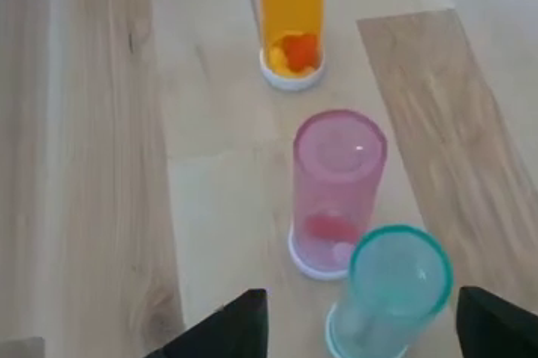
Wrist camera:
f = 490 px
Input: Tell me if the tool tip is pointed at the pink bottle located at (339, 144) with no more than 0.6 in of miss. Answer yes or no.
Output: No.
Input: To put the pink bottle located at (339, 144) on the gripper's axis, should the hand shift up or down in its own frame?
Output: Up.
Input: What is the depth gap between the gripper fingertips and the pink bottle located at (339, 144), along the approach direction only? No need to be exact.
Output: 2 cm.
